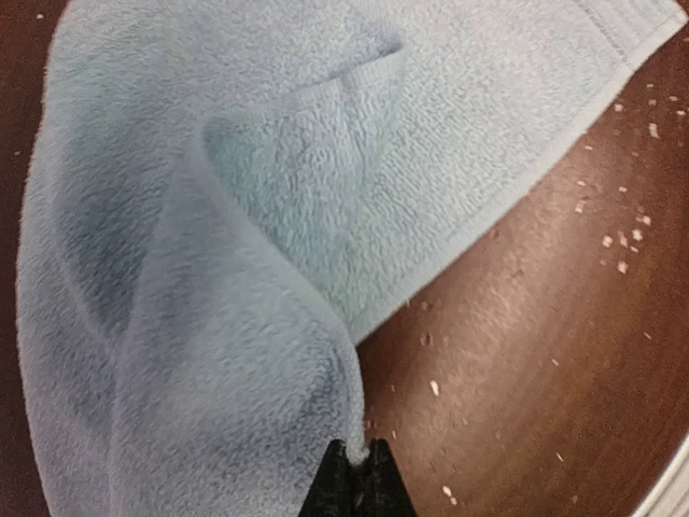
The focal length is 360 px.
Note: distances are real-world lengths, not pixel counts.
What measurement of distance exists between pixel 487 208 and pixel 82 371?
176 millimetres

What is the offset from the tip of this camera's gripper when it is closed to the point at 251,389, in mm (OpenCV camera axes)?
(-37, -11, 25)

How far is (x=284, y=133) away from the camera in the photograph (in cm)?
11.3

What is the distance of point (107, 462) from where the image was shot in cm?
12.5

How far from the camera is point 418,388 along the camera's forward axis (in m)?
0.120

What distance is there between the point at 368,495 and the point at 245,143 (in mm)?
111

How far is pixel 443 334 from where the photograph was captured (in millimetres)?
117

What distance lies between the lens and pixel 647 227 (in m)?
0.111

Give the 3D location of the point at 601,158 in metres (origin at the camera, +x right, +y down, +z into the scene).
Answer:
(0.092, -0.041, 0.109)

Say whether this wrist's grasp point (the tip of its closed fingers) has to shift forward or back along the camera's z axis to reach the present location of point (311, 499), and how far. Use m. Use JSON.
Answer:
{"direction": "back", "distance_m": 0.028}

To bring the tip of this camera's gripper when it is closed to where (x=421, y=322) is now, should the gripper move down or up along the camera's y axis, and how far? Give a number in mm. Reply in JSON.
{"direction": "up", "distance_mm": 36}

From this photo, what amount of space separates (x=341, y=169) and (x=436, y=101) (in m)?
0.040

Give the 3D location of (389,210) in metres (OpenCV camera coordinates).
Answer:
(0.012, -0.019, 0.116)

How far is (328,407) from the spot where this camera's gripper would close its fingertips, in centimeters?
2.3

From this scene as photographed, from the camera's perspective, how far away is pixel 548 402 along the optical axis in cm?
12.0

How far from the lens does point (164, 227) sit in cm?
11.9

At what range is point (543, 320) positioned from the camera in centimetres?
11.6

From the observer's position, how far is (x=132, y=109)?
114 millimetres

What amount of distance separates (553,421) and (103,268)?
19.0 centimetres

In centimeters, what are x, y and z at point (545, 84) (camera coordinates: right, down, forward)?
(6.9, -6.7, 10.7)

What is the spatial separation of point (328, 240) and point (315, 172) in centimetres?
2.2
